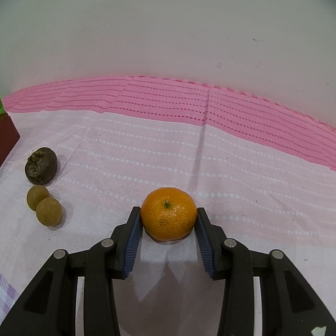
- Does the mandarin seen at (168,213) fit in 0.02 m of space side to side? Answer yes or no.
- No.
- Please tell me the depth of the mandarin seen at (168,213) as seen from the camera. No need to be exact.
- Its depth is about 0.10 m.
